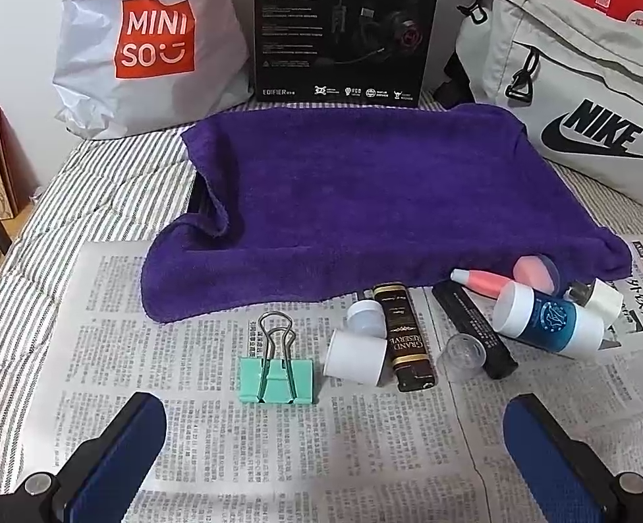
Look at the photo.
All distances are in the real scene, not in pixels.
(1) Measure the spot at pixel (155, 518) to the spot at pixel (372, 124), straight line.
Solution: It comes to 38.7 cm.
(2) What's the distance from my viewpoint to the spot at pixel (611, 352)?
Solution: Looks like 24.4 cm.
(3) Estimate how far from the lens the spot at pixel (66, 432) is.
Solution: Around 19.2 cm.
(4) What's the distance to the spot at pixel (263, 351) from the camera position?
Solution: I'd estimate 24.5 cm.
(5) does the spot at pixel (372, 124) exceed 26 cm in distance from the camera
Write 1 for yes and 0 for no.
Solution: 1
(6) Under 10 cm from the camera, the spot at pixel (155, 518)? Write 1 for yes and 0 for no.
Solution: 0
